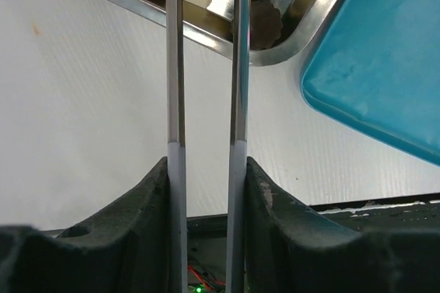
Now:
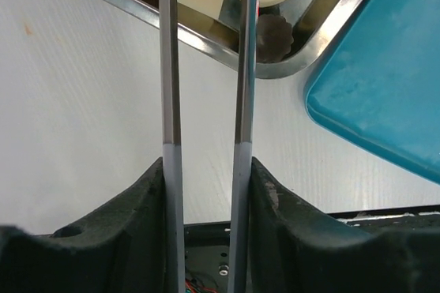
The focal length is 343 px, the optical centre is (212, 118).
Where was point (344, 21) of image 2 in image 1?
[333, 4]
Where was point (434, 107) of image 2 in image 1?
[434, 87]
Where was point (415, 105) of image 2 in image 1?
[415, 87]
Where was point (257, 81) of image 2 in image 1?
[252, 72]
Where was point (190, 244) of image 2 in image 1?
[202, 237]
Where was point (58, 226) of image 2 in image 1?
[75, 220]
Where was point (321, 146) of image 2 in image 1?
[322, 133]
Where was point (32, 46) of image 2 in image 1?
[41, 45]
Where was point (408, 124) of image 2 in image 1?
[409, 107]
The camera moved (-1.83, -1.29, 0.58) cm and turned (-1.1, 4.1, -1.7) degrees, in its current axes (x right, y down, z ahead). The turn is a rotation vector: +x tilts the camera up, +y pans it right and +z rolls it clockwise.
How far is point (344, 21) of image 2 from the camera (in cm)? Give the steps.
Same point in image 1: (333, 4)
Lens distortion: small
Without the rotation = (333, 4) rotated by (1.1, -4.1, 1.7) degrees = (310, 3)
Parallax in x = 310 - 344 = -34 px
Pixels from centre = 310 - 212 = 98 px
Depth = (focal length * move right - pixels from centre * move ahead) / parallax = (343 * (-1.83) - 98 * 0.58) / (-34) = (-627.69 - 56.84) / (-34) = -684.53 / (-34) = 20.1 cm
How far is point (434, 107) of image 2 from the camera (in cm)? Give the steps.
Same point in image 1: (434, 87)
Lens distortion: small
Without the rotation = (434, 87) rotated by (1.1, -4.1, 1.7) degrees = (402, 88)
Parallax in x = 402 - 434 = -32 px
Pixels from centre = 402 - 212 = 190 px
Depth = (focal length * move right - pixels from centre * move ahead) / parallax = (343 * (-1.83) - 190 * 0.58) / (-32) = (-627.69 - 110.2) / (-32) = -737.89 / (-32) = 23.1 cm
